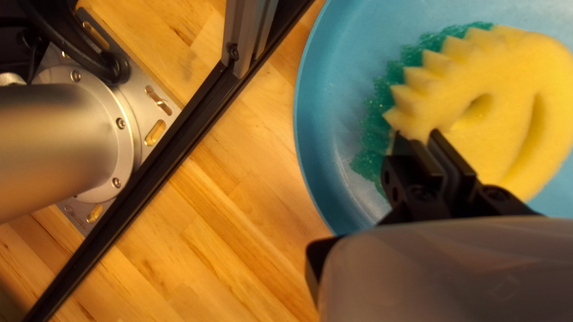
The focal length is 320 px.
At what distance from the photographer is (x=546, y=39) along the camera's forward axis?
148 millimetres

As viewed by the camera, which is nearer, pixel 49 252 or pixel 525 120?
pixel 525 120

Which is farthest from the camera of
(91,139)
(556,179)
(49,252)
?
(49,252)

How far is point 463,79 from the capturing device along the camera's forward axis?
0.143 metres

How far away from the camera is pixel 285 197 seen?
25.7 centimetres

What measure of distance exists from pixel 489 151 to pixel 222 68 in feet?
0.553

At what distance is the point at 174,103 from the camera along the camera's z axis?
0.257 meters

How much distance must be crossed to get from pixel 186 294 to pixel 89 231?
0.116 metres

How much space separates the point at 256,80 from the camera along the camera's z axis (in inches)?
9.43

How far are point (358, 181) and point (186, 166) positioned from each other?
0.145 m

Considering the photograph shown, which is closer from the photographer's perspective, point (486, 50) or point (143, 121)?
point (486, 50)

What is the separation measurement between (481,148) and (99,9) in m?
0.294

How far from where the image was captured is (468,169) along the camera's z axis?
4.66 inches

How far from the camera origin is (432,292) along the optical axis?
0.209 feet

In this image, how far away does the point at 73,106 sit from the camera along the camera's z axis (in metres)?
0.245

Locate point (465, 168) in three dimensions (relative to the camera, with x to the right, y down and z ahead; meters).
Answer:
(0.065, 0.003, 0.118)

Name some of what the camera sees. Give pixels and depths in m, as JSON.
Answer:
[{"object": "yellow smiley sponge", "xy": [503, 75], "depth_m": 0.148}, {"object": "blue plate", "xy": [322, 75], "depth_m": 0.217}]

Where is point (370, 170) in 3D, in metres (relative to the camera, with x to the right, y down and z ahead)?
(0.044, 0.005, 0.170)
